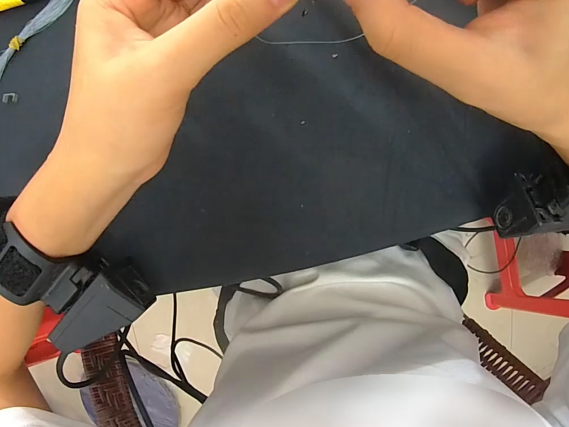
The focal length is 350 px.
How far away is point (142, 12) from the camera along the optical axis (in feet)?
0.34

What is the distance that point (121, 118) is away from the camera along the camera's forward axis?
9.8 centimetres

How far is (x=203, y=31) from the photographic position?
0.09 m

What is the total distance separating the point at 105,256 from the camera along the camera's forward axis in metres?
0.18

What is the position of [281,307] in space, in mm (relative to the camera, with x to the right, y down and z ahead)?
(-2, 90, 322)

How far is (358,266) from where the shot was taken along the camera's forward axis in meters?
0.33

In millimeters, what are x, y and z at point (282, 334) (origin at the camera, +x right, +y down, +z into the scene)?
(-1, 109, 300)

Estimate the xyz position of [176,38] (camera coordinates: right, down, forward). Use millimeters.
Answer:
(-31, -51, 90)

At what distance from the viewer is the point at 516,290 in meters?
0.78

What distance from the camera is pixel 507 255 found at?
0.81 meters

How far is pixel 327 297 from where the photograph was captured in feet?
1.02

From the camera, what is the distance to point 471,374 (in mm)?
203
